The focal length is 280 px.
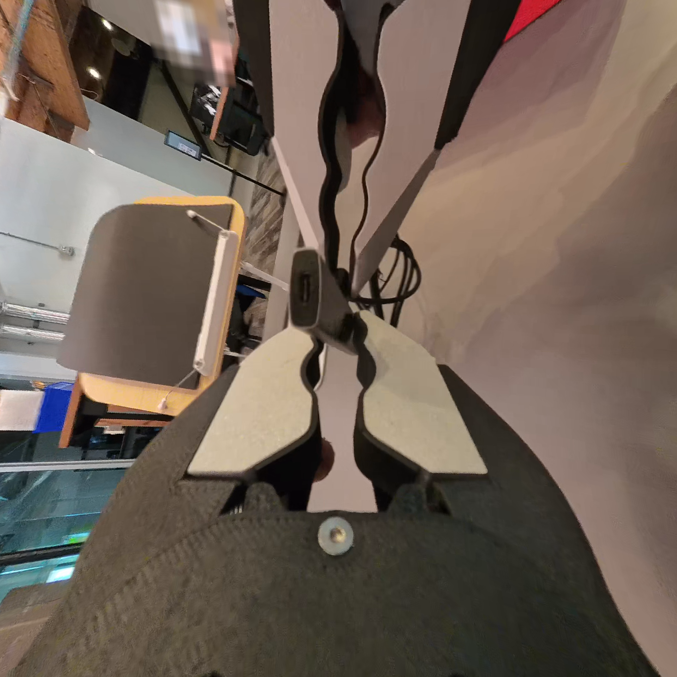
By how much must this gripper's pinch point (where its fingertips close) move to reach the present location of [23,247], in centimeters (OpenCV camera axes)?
(-377.4, -107.6, 325.5)

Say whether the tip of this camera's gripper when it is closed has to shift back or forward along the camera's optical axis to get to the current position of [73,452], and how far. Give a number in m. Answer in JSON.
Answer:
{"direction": "forward", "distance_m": 4.227}

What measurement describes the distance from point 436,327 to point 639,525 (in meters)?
0.18

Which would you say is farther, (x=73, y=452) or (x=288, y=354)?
(x=73, y=452)

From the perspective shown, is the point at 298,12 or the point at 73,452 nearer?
the point at 298,12

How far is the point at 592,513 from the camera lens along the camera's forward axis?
166mm

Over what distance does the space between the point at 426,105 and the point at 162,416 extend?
214.0 cm

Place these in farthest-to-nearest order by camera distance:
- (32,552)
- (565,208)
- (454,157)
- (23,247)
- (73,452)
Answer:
(73,452) → (23,247) → (32,552) → (454,157) → (565,208)

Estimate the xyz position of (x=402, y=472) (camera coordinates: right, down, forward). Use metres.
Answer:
(0.015, 0.030, 0.064)

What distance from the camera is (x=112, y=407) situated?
1919 millimetres

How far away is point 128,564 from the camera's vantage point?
49 millimetres

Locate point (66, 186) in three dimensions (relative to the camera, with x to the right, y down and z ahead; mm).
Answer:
(-3460, -1935, 3613)

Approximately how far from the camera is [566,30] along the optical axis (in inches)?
9.04

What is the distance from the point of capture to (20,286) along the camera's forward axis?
337.5 centimetres

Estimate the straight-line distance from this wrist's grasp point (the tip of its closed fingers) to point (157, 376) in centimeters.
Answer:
38.0

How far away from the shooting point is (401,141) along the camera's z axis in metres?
0.10

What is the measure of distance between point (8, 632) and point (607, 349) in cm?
420.6

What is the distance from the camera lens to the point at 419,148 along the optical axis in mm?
99

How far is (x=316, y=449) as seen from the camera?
0.247 feet

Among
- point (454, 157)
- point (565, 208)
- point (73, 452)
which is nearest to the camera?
point (565, 208)

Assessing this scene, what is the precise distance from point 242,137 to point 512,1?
3.44 metres

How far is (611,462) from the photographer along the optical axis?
0.535ft

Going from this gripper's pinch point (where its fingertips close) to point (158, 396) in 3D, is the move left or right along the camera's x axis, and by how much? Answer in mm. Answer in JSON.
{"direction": "left", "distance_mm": 261}

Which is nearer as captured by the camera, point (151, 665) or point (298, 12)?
point (151, 665)

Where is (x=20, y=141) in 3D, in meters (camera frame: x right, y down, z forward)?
(-3.815, -2.365, 3.405)

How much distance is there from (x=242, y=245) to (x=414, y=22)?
391mm

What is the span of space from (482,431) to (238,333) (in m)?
1.79
